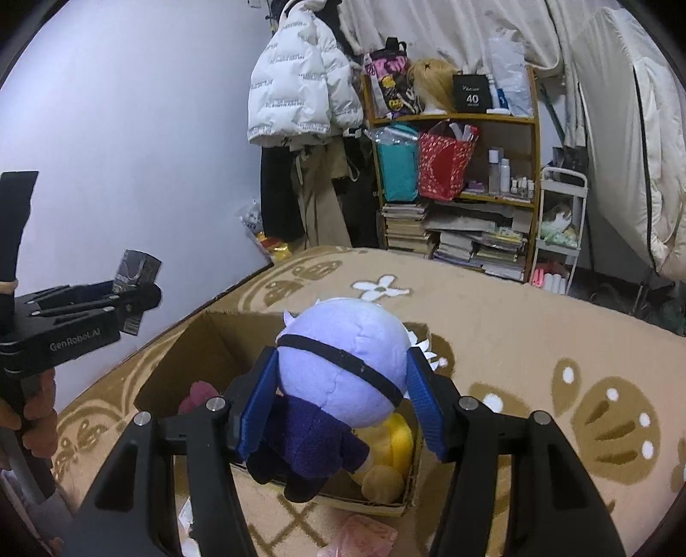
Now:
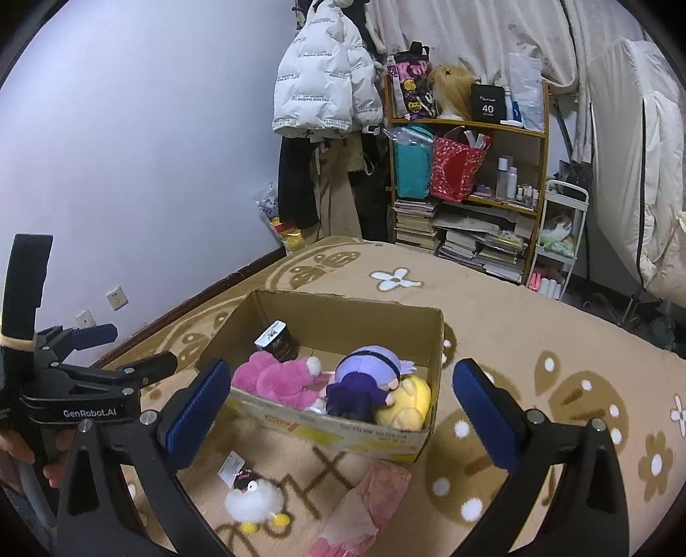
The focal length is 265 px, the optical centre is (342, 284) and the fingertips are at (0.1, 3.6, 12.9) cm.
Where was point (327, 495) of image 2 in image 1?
[296, 551]
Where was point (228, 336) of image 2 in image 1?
[174, 365]
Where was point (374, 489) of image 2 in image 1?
[349, 552]
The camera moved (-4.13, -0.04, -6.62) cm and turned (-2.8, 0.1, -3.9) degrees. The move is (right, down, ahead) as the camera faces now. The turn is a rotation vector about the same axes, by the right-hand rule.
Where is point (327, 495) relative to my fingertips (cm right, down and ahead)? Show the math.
In image 1: (296, 551)
Lens distortion: too large to triangulate
Depth: about 21.5 cm
Right of the camera: about -1.6 cm
Down from the camera: about 22.4 cm
Offset = (right, down, depth) - fingertips = (-1.6, 22.4, 21.5) - (0.1, 3.6, 12.9) = (-1.7, 18.8, 8.6) cm
Between the fingers? no
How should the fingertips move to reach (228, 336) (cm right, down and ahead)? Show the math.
In image 1: (174, 365)
Lens distortion: too large to triangulate
Depth: about 29.8 cm
Right of the camera: about -13.8 cm
Down from the camera: about 6.3 cm
Offset = (right, down, depth) - fingertips = (-13.8, 6.3, 29.8) - (0.1, 3.6, 12.9) = (-13.9, 2.7, 16.9) cm
Between the fingers? no
